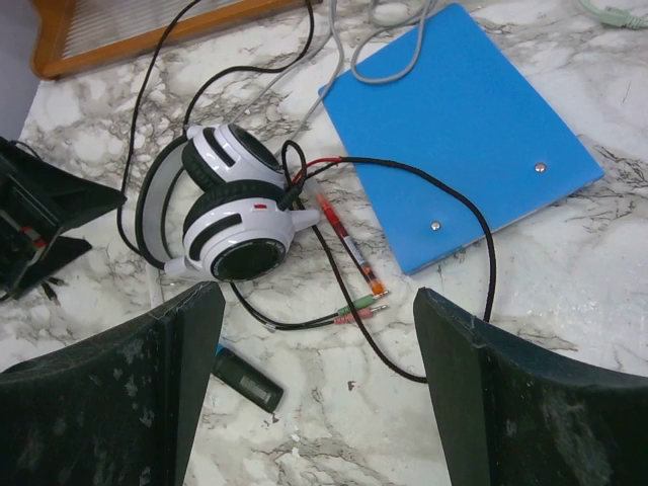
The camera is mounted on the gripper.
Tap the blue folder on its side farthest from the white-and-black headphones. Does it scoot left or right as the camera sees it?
left
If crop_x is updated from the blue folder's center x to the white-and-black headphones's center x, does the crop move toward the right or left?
left
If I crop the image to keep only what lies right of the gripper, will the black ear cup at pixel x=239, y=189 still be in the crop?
no
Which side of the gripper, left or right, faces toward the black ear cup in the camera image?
left
